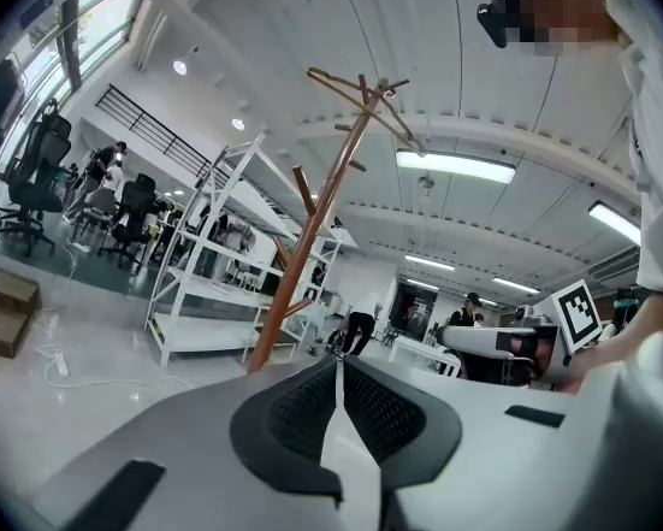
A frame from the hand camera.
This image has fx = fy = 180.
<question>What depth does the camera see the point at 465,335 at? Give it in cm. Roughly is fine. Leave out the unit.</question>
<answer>15</answer>
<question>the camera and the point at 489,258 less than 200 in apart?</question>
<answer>Yes.</answer>
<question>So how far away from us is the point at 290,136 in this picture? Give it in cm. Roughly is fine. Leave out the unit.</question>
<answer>214</answer>
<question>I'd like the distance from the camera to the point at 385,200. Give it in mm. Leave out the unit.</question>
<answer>3078</answer>
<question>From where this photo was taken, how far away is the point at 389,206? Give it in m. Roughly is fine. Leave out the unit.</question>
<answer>3.20</answer>
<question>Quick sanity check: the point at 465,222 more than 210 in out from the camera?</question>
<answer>No.</answer>
